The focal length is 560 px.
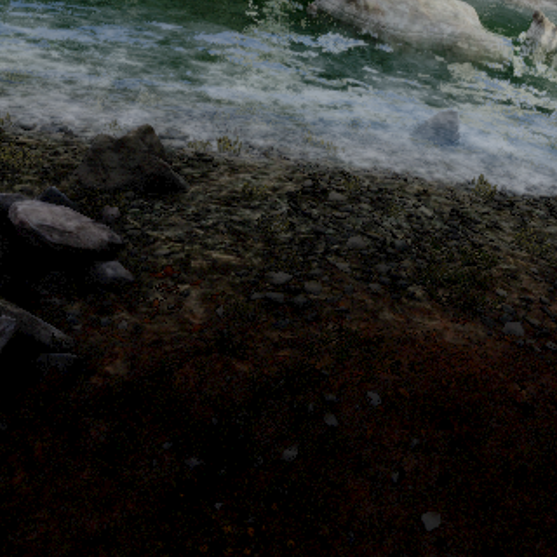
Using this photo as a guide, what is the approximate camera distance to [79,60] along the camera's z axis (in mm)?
12066

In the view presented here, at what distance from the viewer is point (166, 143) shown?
8.53 meters

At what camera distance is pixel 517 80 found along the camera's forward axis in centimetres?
1710

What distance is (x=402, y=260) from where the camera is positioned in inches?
236

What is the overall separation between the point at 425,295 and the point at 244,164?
390 cm

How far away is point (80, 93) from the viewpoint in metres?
10.2

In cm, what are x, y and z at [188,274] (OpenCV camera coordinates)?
(-77, -7, 534)

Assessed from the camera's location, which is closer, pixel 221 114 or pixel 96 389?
pixel 96 389

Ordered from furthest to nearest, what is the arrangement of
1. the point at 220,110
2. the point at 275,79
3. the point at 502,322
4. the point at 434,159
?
1. the point at 275,79
2. the point at 220,110
3. the point at 434,159
4. the point at 502,322

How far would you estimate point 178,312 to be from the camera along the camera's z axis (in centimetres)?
479

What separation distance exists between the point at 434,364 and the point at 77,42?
1194 centimetres

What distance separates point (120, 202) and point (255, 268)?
69.8 inches

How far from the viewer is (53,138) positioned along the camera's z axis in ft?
26.8

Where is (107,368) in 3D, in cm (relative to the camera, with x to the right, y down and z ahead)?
(-110, 56, 413)

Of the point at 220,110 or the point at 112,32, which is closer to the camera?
the point at 220,110

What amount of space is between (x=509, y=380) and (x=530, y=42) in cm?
1883

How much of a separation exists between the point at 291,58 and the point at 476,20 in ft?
24.3

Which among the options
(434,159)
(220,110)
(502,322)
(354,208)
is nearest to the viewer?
(502,322)

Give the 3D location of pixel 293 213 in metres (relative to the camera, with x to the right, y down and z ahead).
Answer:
(0.20, -0.81, 6.76)

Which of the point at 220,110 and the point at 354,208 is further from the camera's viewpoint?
the point at 220,110

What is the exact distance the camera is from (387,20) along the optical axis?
15.7 meters

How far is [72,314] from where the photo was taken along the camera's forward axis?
4.64 m

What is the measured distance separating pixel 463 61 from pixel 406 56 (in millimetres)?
1969
